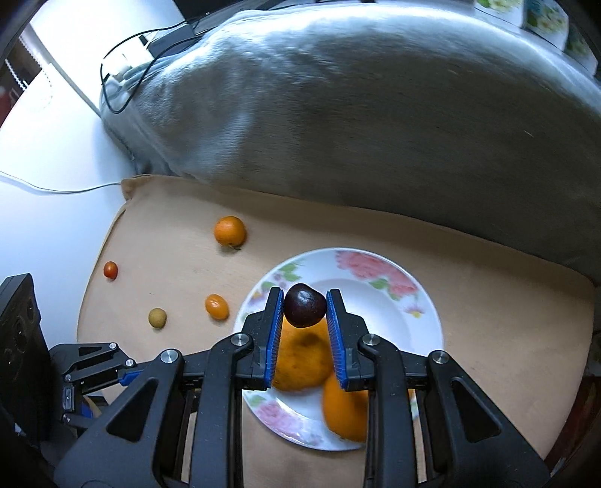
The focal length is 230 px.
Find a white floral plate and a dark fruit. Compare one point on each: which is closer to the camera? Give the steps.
White floral plate: pixel (378, 290), depth ≈ 18.4 cm
Dark fruit: pixel (305, 305), depth ≈ 11.3 cm
Compare the depths: 11.3 < 18.4
Answer: dark fruit
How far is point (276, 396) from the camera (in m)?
0.169
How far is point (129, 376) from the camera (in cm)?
10.3
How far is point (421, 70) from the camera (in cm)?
7.8
